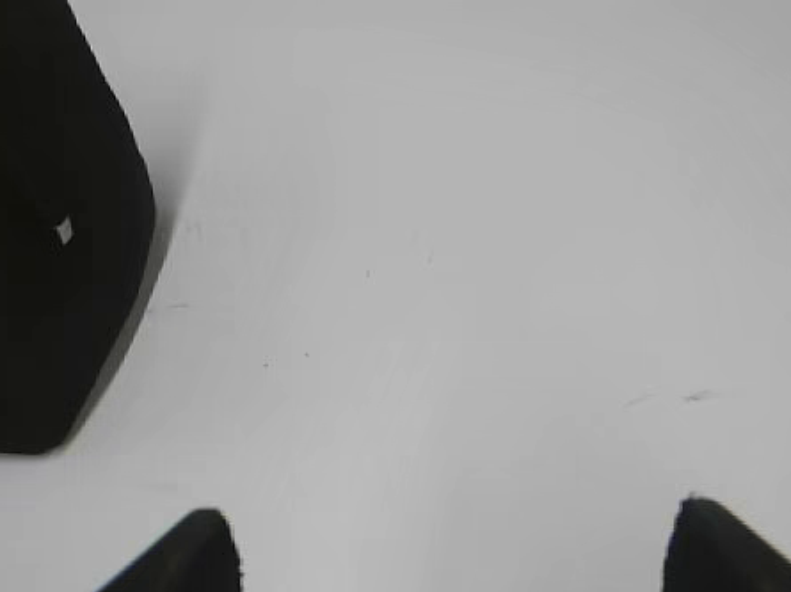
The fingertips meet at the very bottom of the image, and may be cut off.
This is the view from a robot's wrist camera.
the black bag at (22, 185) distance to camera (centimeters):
35.0
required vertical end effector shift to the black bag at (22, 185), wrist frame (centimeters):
up by 0.4
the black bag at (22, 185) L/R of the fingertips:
left
